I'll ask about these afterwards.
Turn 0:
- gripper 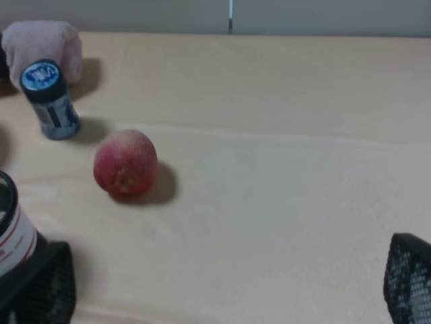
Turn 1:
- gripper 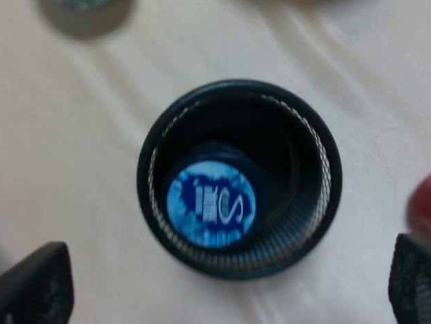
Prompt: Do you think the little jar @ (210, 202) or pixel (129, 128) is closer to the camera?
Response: The little jar @ (210, 202)

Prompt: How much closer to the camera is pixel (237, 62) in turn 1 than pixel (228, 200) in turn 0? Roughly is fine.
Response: 183 mm

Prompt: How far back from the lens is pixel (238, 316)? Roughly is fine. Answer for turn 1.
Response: 112 mm

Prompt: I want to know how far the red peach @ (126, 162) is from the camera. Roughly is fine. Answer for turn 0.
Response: 414 mm

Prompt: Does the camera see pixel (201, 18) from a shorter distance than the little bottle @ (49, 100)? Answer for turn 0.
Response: No

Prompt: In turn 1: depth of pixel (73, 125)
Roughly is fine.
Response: 270 mm

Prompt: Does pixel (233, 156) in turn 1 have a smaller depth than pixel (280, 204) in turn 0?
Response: Yes

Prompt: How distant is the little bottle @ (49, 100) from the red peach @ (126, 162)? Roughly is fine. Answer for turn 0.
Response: 131 mm

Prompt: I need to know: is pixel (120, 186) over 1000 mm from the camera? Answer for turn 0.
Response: No

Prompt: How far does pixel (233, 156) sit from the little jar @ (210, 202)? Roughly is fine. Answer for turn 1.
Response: 23 mm

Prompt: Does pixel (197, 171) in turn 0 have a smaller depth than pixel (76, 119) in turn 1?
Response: No

